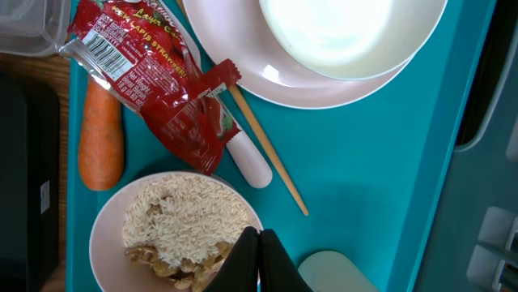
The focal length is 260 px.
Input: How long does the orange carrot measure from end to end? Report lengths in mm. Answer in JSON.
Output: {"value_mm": 74}
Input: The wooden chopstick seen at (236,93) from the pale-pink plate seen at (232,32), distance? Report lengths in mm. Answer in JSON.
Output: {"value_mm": 44}
